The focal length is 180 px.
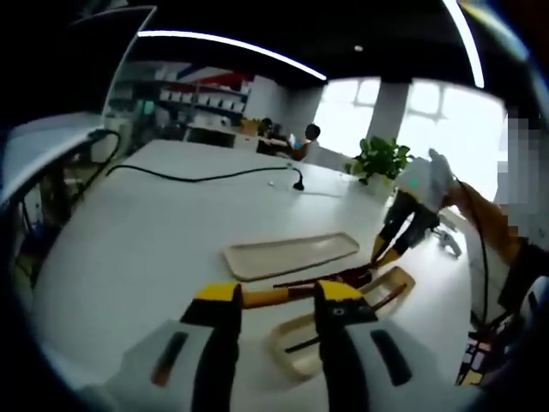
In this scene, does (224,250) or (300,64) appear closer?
(224,250)

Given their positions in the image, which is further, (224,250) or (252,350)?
(224,250)

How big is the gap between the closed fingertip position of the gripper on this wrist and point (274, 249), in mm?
118

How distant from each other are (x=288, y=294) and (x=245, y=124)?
2914 millimetres

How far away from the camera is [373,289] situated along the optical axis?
205mm

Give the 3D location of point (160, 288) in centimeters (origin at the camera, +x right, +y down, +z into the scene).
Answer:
(-11.1, 8.0, 12.4)

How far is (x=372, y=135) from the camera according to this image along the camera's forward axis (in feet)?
8.264

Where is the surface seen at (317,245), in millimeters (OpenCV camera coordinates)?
(60, 69, 283)

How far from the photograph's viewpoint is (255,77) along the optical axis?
4.037 m

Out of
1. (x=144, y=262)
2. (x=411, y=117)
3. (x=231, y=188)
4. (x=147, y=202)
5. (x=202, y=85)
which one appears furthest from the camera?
(x=202, y=85)

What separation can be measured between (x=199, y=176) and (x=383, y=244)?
43.1cm

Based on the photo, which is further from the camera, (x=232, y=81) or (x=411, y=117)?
(x=232, y=81)

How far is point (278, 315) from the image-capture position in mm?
144

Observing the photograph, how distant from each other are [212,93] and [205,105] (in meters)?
0.376

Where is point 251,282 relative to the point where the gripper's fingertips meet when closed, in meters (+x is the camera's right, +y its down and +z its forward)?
(-0.028, 0.034, 0.050)

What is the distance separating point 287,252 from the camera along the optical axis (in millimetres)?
243

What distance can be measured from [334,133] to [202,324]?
12.335ft

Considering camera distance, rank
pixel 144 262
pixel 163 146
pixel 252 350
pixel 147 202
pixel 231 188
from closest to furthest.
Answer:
pixel 252 350
pixel 144 262
pixel 147 202
pixel 231 188
pixel 163 146

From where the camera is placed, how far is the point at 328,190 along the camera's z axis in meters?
0.658

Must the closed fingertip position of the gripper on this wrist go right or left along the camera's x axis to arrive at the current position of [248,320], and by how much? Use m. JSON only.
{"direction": "left", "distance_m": 0.026}

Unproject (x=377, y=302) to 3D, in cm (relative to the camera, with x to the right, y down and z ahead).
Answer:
(12.4, 12.9, 18.1)

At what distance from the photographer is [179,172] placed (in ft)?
1.313

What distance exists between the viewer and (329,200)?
1.803ft

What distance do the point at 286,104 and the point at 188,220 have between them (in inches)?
209.66

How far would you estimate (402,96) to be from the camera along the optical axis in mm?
1938

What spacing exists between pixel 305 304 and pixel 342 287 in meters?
0.091

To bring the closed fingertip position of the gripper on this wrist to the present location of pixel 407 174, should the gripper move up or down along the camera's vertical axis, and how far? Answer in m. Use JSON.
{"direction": "up", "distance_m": 0.087}
